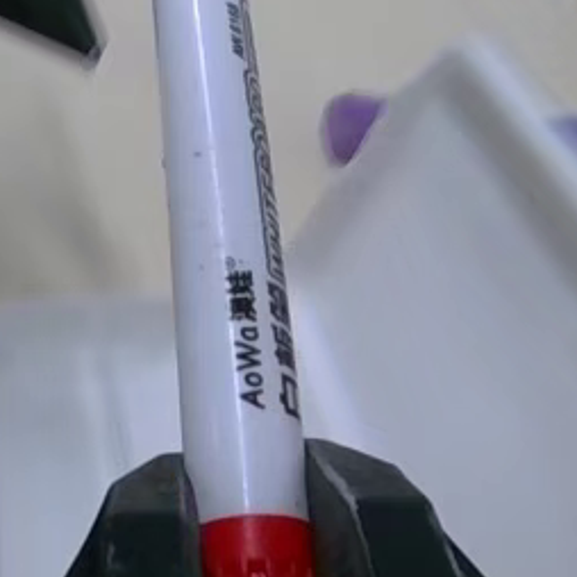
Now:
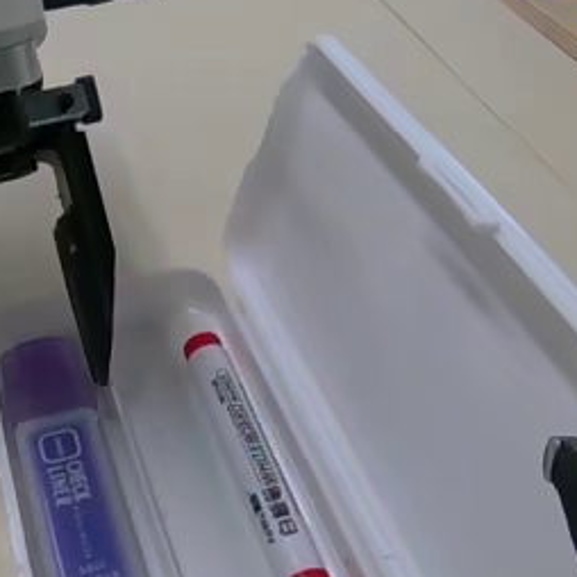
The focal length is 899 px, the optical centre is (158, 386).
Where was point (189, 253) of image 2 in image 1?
hidden
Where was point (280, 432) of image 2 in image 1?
hidden
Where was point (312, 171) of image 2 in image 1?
[419, 212]
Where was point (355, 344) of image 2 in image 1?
[448, 450]
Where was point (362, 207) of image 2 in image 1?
[491, 280]
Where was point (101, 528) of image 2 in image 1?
out of view
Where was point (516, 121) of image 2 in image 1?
out of view
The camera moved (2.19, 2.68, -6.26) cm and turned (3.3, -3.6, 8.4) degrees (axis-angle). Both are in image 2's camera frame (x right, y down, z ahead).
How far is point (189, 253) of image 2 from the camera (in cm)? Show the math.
Same point in image 1: hidden, so can't triangulate
Estimated depth ≈ 35.0 cm
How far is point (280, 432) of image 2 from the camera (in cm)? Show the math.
Same point in image 1: hidden, so can't triangulate
Estimated depth ≈ 27.4 cm
